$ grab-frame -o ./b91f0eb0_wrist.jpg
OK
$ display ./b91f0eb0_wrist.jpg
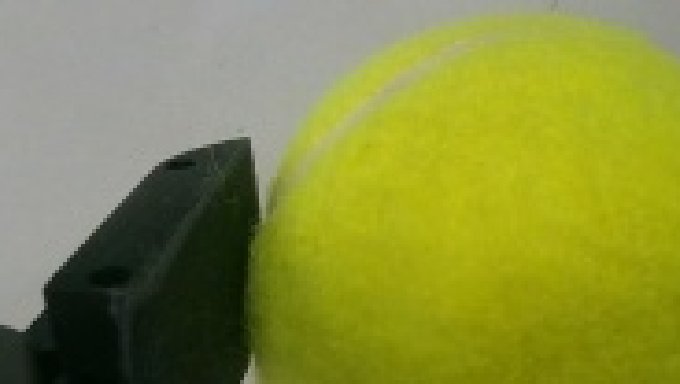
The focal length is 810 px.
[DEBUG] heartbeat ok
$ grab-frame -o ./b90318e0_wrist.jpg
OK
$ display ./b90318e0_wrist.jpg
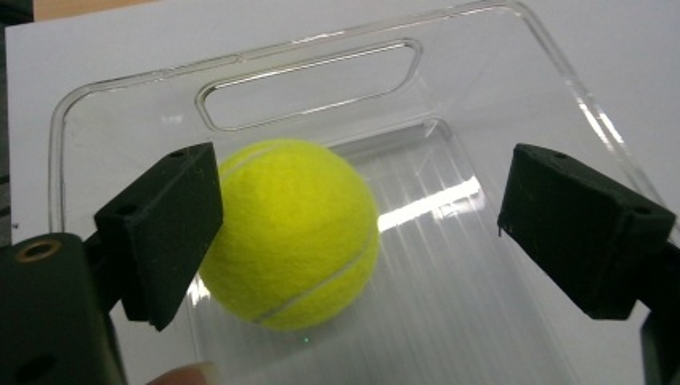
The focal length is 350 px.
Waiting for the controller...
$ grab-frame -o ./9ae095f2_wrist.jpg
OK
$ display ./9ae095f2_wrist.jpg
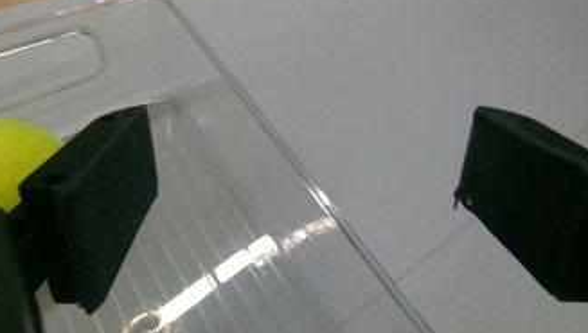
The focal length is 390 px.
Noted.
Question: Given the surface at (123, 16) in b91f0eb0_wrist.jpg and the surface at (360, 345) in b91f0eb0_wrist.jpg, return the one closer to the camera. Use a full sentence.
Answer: Of the surface at (123, 16) in b91f0eb0_wrist.jpg and the surface at (360, 345) in b91f0eb0_wrist.jpg, the one in front from the camera's view is the surface at (360, 345) in b91f0eb0_wrist.jpg.

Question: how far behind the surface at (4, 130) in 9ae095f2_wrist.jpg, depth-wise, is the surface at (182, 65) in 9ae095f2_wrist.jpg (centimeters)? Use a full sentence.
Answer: Compared with the surface at (4, 130) in 9ae095f2_wrist.jpg, the surface at (182, 65) in 9ae095f2_wrist.jpg is farther from the lens by 10.8 centimeters.

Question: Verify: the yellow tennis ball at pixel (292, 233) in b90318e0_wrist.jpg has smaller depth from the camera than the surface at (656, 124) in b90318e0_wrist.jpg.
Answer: yep

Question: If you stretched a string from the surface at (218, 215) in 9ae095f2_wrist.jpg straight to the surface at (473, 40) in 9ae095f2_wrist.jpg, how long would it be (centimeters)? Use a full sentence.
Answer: Taking depth into account, the surface at (218, 215) in 9ae095f2_wrist.jpg and the surface at (473, 40) in 9ae095f2_wrist.jpg are 25.6 centimeters apart.

